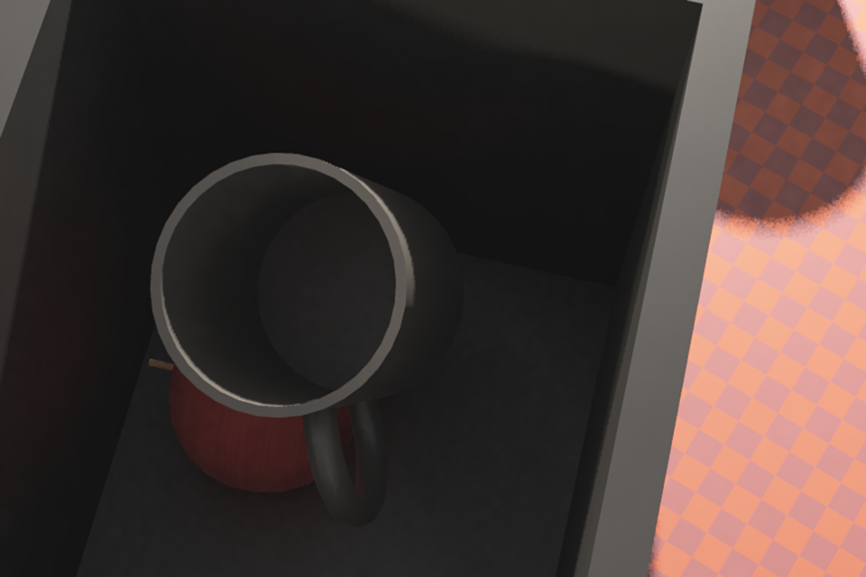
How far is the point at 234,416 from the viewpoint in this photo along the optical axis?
558mm

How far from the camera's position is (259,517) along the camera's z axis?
615mm

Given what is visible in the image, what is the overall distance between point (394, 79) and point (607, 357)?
0.409 ft

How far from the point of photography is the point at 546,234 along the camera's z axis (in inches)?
24.25

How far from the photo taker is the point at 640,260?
0.485 metres

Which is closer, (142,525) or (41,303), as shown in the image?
(41,303)

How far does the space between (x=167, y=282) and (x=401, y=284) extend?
0.069 metres

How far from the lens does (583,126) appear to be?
0.528 metres

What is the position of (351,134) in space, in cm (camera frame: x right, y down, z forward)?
(-2.9, -5.4, 57.4)

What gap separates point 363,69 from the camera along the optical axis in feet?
1.729

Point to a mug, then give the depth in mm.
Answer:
(308, 305), 553 mm

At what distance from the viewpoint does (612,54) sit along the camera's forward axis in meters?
0.482

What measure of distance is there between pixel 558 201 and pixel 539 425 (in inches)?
3.70

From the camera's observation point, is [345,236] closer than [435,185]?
Yes

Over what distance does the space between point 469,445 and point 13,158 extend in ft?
0.793

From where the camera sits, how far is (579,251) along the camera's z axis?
2.046ft

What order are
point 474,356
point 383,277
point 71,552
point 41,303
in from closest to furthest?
point 41,303
point 383,277
point 71,552
point 474,356

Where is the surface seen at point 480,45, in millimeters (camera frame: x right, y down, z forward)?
(14, -73, 495)
